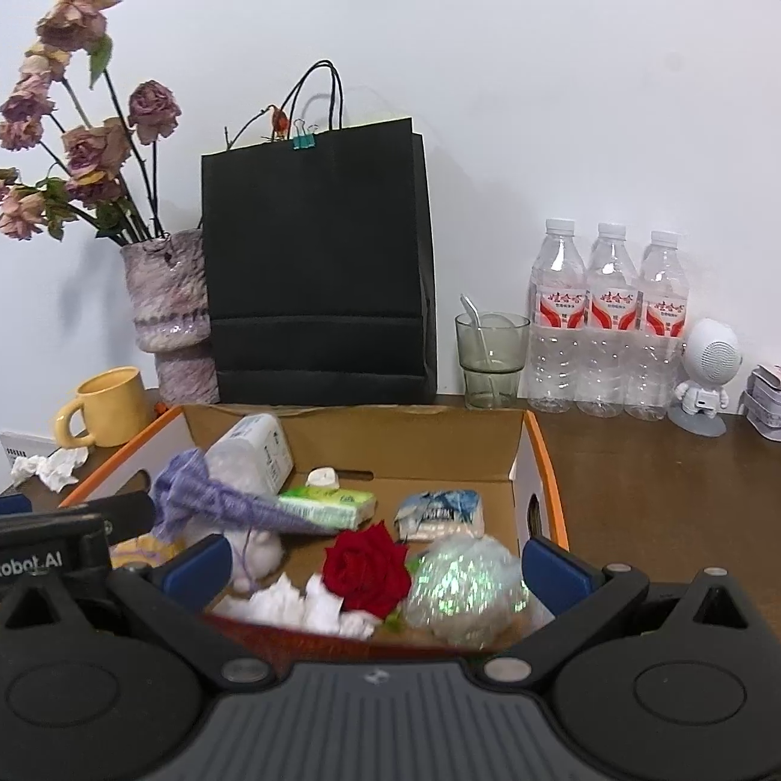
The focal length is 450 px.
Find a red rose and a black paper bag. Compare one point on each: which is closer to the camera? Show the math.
Red rose: pixel (368, 568), depth ≈ 25.0 cm
Black paper bag: pixel (317, 270), depth ≈ 43.6 cm
Compare the depths: 25.0 < 43.6
Closer: red rose
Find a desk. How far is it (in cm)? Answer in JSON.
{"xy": [677, 480], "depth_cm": 36.3}
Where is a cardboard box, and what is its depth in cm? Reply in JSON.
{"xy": [407, 441], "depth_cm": 38.1}
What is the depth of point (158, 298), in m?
0.484
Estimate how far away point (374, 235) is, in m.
0.403
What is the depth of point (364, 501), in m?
0.328
